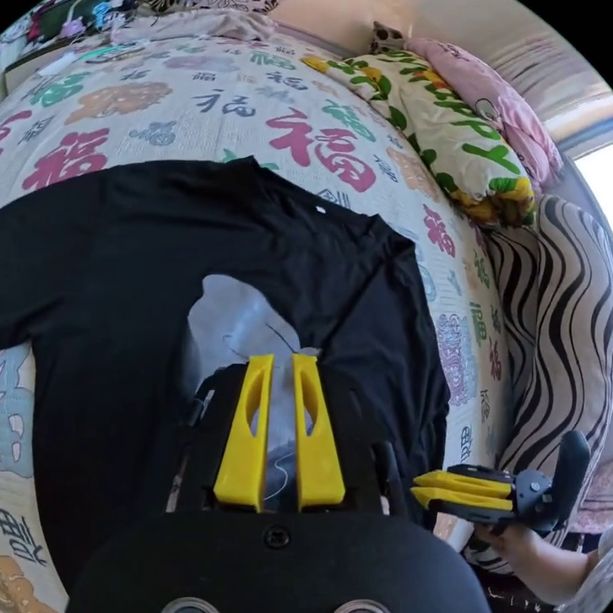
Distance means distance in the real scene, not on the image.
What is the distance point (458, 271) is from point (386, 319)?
0.335m

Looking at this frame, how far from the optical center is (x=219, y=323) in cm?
20.6

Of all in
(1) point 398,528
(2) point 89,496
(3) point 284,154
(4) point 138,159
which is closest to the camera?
(1) point 398,528

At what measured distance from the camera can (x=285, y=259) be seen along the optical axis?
0.261 meters

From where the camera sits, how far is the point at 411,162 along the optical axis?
1.955ft

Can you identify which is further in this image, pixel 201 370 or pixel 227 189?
pixel 227 189

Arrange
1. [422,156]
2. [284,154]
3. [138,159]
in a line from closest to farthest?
[138,159], [284,154], [422,156]

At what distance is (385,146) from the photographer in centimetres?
54.1

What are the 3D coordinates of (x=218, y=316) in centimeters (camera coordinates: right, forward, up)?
(-8.0, 20.8, -0.7)

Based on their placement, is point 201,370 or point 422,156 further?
point 422,156

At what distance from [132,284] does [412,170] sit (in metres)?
0.686

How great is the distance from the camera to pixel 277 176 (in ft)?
0.942

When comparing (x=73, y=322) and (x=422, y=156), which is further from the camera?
(x=422, y=156)

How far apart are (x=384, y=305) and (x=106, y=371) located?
0.319 metres

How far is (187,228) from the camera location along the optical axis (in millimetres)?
219

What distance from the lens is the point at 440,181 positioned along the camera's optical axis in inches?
25.03

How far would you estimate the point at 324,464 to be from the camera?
6.2 cm

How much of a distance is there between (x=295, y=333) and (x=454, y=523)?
506mm

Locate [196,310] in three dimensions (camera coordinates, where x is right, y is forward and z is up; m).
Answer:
(-0.098, 0.200, -0.001)

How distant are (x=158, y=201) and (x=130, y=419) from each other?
0.216 meters

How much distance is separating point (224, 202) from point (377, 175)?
34.1 centimetres

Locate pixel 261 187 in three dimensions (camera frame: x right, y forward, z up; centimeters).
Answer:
(-4.7, 24.8, 13.3)

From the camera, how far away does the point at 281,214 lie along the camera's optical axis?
275mm
